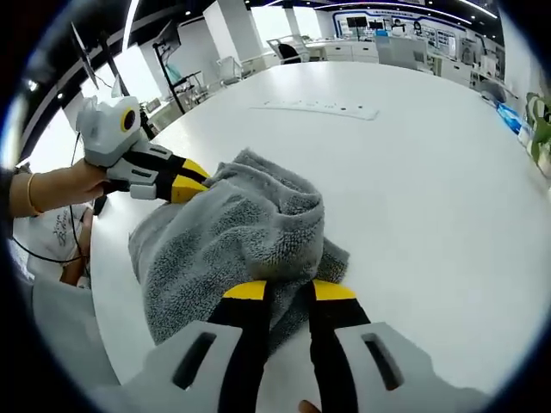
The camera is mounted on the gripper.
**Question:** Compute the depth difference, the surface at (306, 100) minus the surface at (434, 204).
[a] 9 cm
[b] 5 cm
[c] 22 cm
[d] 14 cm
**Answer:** [c]

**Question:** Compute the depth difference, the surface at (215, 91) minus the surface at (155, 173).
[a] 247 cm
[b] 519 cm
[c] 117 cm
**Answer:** [a]

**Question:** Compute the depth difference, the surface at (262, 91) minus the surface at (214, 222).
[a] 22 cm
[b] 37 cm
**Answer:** [b]

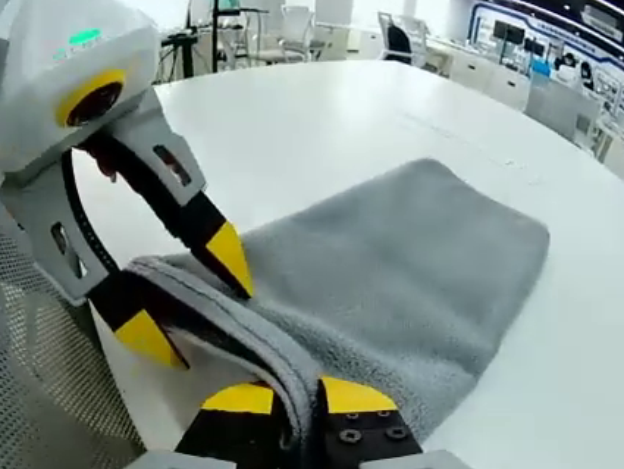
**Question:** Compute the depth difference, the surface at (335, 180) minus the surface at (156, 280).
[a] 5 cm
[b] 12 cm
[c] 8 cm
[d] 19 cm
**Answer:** [d]

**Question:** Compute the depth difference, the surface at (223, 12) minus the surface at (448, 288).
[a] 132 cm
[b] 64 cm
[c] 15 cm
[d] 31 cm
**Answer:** [a]

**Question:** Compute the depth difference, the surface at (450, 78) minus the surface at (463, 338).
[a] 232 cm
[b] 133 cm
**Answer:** [a]

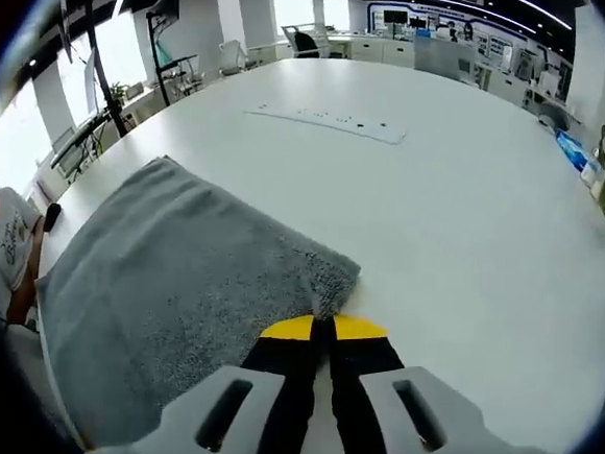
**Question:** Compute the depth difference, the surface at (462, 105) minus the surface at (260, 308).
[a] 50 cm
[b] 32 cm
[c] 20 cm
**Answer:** [c]

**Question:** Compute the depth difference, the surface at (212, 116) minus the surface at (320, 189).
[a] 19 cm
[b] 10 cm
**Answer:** [a]

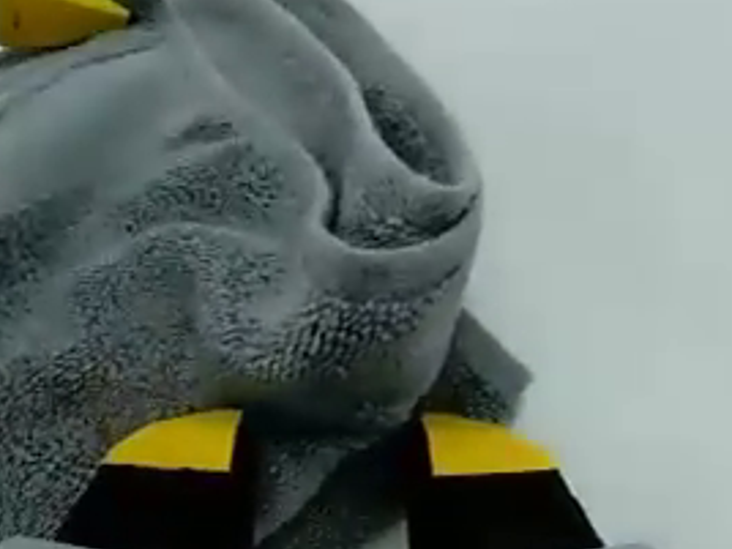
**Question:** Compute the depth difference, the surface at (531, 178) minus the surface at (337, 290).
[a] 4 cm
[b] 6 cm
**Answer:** [b]

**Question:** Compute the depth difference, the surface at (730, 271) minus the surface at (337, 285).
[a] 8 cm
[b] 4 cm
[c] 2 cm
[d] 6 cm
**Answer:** [b]

